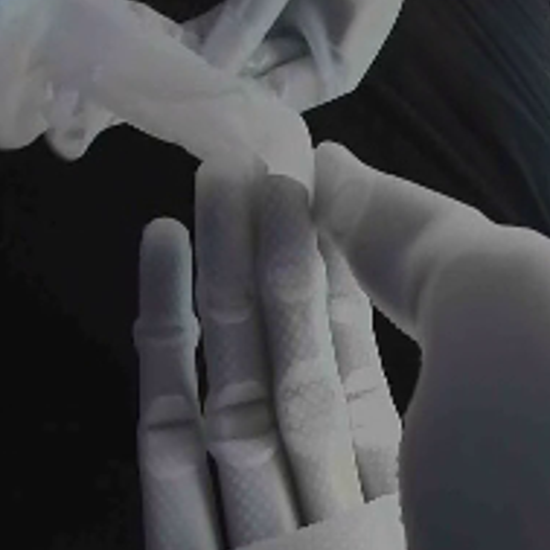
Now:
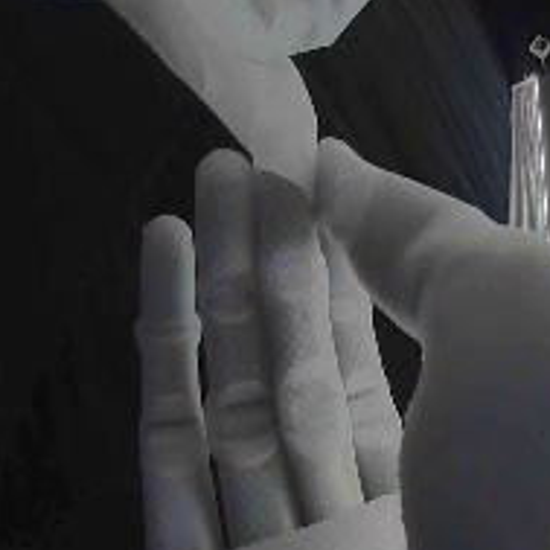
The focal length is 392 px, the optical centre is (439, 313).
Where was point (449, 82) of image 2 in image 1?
[491, 16]
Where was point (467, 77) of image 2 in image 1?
[506, 4]
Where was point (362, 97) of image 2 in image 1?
[412, 62]
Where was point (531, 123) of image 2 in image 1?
out of view
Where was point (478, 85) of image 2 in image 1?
[519, 9]
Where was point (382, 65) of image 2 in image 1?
[424, 24]
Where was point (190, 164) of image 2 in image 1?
hidden
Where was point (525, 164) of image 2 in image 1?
out of view
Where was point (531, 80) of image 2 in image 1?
out of view
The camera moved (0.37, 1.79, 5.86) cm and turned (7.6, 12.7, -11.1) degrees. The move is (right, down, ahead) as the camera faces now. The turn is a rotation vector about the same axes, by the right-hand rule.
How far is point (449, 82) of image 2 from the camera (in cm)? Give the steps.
Match in image 1: (491, 16)
Lens distortion: too large to triangulate
Estimated depth ≈ 162.7 cm
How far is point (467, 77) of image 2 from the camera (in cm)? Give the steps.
Match in image 1: (506, 4)
Lens distortion: too large to triangulate
Estimated depth ≈ 184.7 cm
